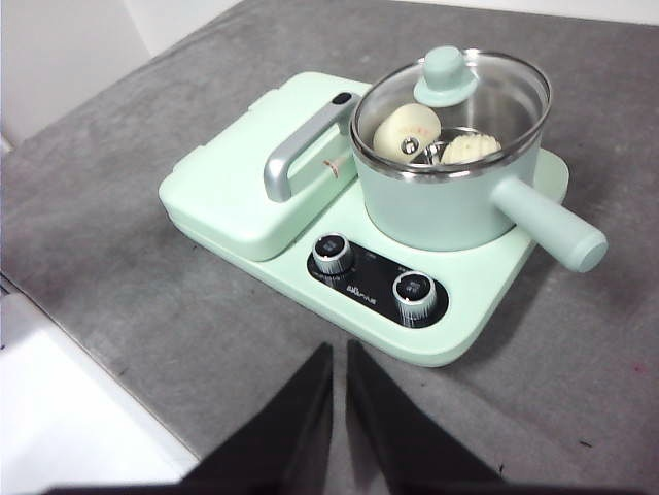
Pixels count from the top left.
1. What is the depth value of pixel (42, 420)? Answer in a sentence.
Pixel (42, 420) sits 43.2 cm from the camera.
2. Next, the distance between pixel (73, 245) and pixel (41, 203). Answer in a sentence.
distance from pixel (73, 245) to pixel (41, 203) is roughly 13.1 cm
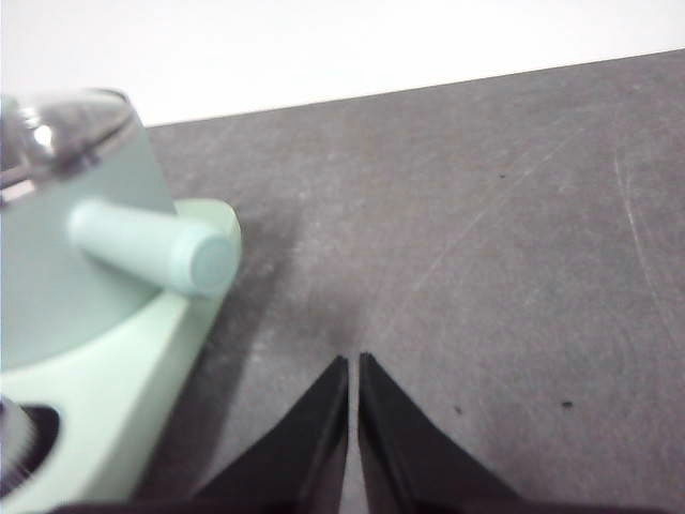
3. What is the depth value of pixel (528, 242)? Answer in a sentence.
Pixel (528, 242) sits 35.0 cm from the camera.
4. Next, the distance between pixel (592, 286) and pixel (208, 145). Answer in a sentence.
distance from pixel (592, 286) to pixel (208, 145) is roughly 50.4 cm
